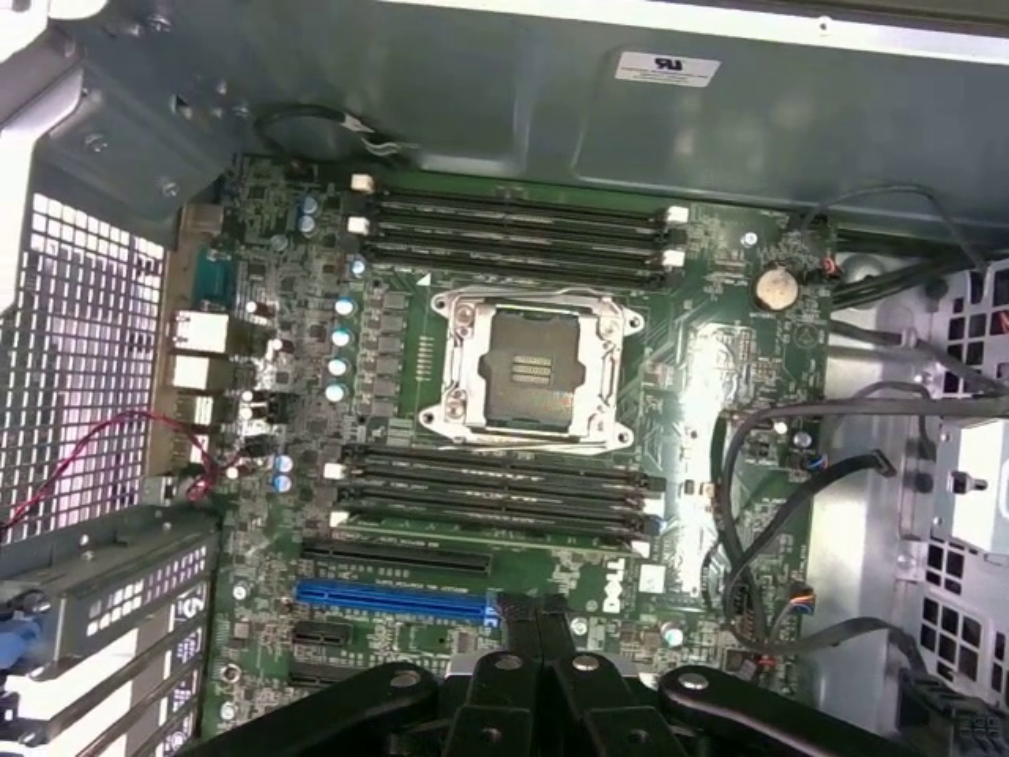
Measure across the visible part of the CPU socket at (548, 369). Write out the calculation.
True size ~ 8.4 cm
Endpoints: (445, 360), (618, 376)
Apparent size = sqrt((618 - 445)**2 + (376 - 360)**2) = 174 px
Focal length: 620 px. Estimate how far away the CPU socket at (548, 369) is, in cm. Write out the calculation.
Depth = focal length * true size / apparent size = 620 * 8.4 / 174 = 29.9 cm
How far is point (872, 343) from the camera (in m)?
0.320
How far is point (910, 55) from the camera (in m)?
0.165
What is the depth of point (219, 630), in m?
0.304
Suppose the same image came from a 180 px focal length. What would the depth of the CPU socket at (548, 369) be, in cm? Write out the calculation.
Depth = focal length * true size / apparent size = 180 * 8.4 / 174 = 8.7 cm
